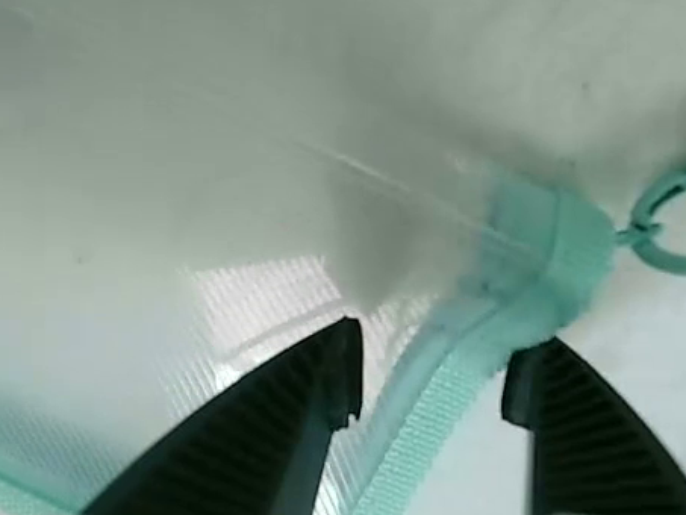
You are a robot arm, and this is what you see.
In this image, the depth of the spot at pixel [406, 214] is roughly 14.4 centimetres.
Measured from the camera, the closer of the spot at pixel [90, 344] and the spot at pixel [430, 224] is the spot at pixel [430, 224].
The distance from the camera to the spot at pixel [551, 193] is 13.5 centimetres.
distance from the spot at pixel [35, 503] to the spot at pixel [430, 224] is roughly 14.1 centimetres
Checking the spot at pixel [611, 499] against the spot at pixel [96, 24], the one with less depth is the spot at pixel [611, 499].
Relative to the camera, the spot at pixel [35, 503] sits at a depth of 20.3 centimetres.
